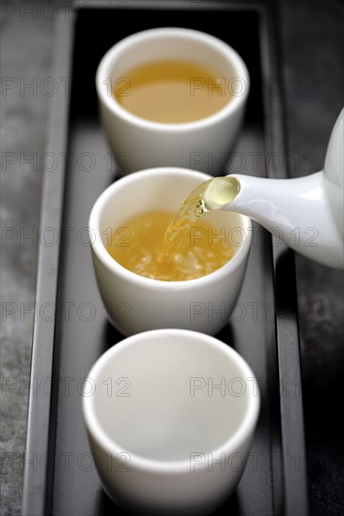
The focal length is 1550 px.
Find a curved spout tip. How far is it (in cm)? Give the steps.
Pixel: (221, 192)
Endpoints: (205, 204), (237, 179)
Size in pixels = sqrt((237 - 205)^2 + (204 - 179)^2) = 41 px
Actual size ≈ 1.8 cm
Depth = focal length * actual size / size in pixels = 1550 * 1.8 / 41 = 68.0 cm
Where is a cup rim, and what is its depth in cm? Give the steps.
Pixel: (164, 463)
Endpoints: (84, 409), (258, 394)
Size in pixels = sqrt((258 - 84)^2 + (409 - 394)^2) = 175 px
Actual size ≈ 6.8 cm
Depth = focal length * actual size / size in pixels = 1550 * 6.8 / 175 = 60.2 cm
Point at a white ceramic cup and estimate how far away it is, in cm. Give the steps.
Pixel: (161, 295)
Endpoints: (123, 178), (204, 332)
Size in pixels = sqrt((204 - 123)^2 + (332 - 178)^2) = 174 px
Actual size ≈ 7.4 cm
Depth = focal length * actual size / size in pixels = 1550 * 7.4 / 174 = 65.9 cm
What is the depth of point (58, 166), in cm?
71.2
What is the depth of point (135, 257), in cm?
68.7
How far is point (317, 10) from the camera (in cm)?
90.8
